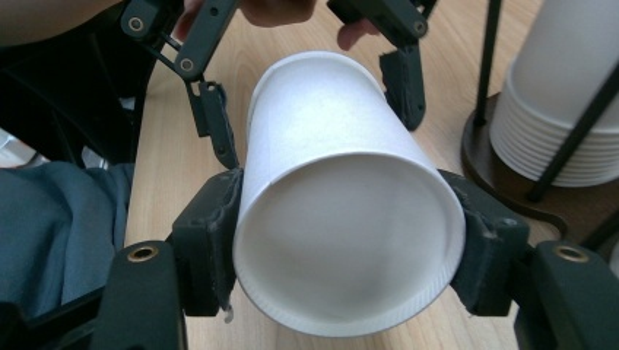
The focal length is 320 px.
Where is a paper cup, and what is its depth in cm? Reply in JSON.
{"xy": [349, 238], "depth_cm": 7.3}
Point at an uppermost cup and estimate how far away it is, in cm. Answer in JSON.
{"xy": [568, 56], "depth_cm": 13.6}
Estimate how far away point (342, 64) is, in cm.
11.4
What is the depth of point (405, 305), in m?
0.079
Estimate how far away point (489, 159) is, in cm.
20.7
